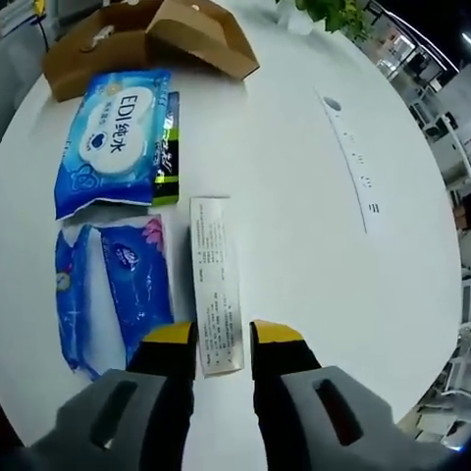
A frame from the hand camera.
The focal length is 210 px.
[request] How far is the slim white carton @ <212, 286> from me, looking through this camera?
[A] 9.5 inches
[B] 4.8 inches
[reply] [B]
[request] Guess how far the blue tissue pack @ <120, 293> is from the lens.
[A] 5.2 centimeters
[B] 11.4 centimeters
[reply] [B]
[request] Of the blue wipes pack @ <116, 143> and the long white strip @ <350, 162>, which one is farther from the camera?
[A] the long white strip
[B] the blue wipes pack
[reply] [A]
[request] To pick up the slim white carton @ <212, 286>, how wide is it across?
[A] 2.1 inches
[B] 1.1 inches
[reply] [B]
